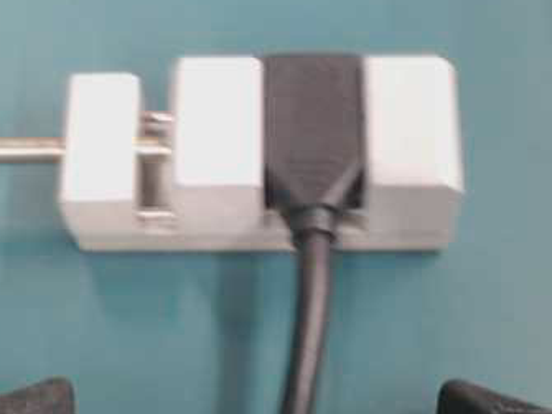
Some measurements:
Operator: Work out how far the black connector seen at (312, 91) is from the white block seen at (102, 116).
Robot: 0.036 meters.
